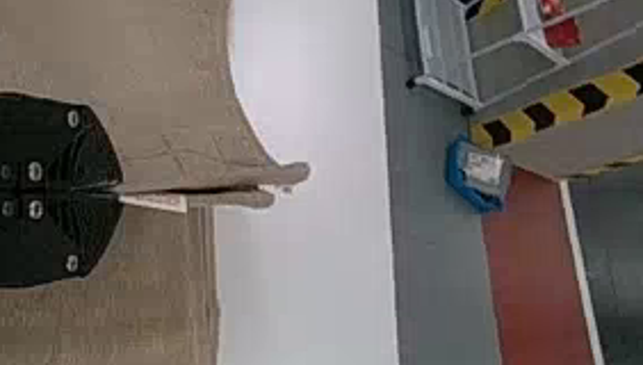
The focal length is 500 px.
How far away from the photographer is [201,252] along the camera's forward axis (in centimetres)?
31.8

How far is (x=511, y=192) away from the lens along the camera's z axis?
241.3cm

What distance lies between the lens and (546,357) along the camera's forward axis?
2205 mm

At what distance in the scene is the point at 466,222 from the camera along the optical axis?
207.0 centimetres

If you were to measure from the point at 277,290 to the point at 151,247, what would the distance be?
0.101m

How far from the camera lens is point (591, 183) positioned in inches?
125.13

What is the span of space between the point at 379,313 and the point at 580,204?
115.47 inches

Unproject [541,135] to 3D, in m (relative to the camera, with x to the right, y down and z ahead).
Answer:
(0.927, -0.198, 2.161)

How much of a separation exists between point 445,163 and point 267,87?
1.770 metres

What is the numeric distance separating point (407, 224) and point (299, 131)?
1428mm

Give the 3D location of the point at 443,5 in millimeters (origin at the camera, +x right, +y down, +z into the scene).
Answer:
(548, -801, 2289)

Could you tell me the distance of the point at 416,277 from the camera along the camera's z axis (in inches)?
68.83

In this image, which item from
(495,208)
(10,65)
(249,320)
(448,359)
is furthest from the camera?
(495,208)

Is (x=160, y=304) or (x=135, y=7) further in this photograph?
(x=135, y=7)

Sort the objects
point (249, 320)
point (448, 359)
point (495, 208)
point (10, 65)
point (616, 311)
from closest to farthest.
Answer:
point (10, 65), point (249, 320), point (448, 359), point (495, 208), point (616, 311)

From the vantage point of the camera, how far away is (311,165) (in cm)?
41.7

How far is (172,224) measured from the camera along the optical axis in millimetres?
309

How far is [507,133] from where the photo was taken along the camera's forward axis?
7.164 feet

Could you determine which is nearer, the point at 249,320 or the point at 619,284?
the point at 249,320

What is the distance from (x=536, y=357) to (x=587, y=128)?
3.221ft

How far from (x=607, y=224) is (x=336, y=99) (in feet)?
10.667

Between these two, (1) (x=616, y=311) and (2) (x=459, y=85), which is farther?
(1) (x=616, y=311)

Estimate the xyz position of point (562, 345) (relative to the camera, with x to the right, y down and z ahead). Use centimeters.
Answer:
(109.9, 75.0, 233.2)
